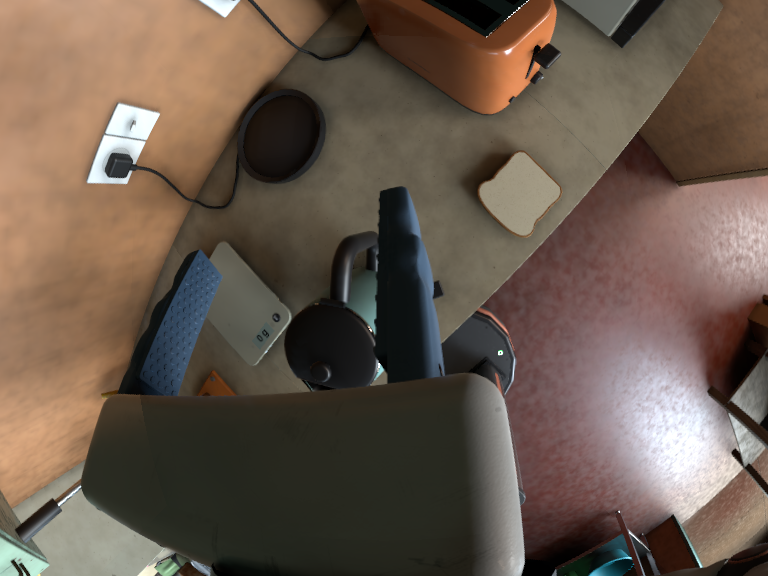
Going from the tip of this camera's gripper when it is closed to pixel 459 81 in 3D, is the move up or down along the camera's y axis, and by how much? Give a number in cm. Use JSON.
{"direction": "up", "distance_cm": 24.4}

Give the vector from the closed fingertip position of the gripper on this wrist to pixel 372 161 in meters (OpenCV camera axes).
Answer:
(-0.020, -0.176, 0.369)

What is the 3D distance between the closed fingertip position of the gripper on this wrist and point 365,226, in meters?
0.400

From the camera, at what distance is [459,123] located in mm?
458

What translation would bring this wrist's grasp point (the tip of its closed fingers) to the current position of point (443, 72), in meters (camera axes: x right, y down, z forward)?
(0.080, -0.262, 0.233)

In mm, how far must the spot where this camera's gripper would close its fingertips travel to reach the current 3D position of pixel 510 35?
301

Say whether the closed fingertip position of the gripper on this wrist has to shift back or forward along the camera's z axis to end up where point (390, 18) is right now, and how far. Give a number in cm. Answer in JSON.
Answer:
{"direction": "forward", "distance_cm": 17.2}

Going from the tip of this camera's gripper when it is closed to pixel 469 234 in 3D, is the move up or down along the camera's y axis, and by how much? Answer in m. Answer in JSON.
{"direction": "up", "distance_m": 0.052}

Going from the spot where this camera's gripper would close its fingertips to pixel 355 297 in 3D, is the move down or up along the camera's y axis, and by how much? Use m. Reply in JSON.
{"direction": "down", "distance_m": 0.043}

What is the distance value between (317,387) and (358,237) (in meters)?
0.195

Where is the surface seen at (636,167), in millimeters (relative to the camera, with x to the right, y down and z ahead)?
(1134, -541, 1060)

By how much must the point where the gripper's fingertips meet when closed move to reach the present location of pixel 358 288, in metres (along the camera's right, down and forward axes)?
(-0.033, 0.033, 0.274)

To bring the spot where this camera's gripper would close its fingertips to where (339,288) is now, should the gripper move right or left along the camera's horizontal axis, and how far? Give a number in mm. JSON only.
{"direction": "left", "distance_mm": 50}

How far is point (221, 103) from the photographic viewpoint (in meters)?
0.460

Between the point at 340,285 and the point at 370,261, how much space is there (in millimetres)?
139

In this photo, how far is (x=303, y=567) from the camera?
3.7cm

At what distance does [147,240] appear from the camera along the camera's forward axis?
55.4 cm

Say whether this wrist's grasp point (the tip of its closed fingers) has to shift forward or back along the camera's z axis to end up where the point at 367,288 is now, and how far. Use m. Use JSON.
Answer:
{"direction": "forward", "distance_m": 0.283}

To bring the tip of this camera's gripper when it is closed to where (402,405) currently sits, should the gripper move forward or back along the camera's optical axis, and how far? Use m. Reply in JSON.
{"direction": "back", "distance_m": 0.080}
